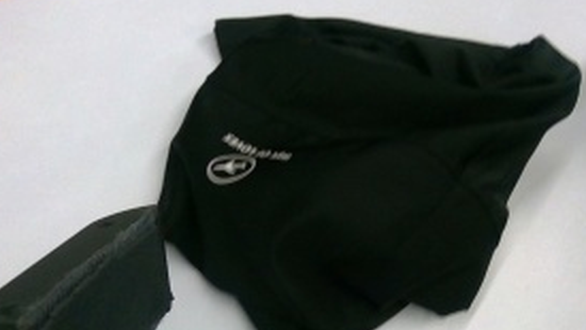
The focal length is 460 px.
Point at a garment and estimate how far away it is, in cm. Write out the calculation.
Pixel: (363, 130)
Endpoints: (167, 174), (504, 207)
Span in the image = √((504 - 167)² + (207 - 174)²) = 339 px
Physical span ≈ 17.5 cm
Depth = focal length × physical span / span in the image = 460 × 17.5 / 339 = 23.7 cm
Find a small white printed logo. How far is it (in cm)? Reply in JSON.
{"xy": [231, 167], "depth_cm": 23.0}
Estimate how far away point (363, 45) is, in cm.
32.1
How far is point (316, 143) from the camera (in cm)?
23.8
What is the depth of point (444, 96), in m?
0.239
